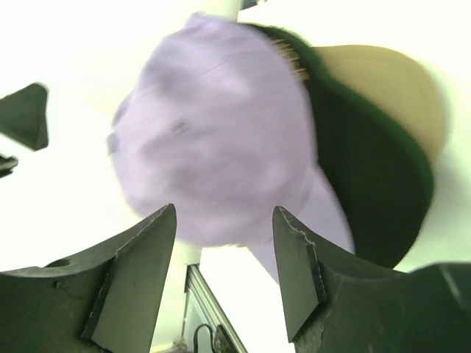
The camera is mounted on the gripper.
which way to slide the dark green fabric baseball cap near x=361, y=169 so it lines up with the gripper, left or right in the photo?
left
Which way along the image's horizontal axis does the dark green fabric baseball cap near x=361, y=169 need to go to meet the lavender cap near x=213, y=140? Reply with left or right.
left
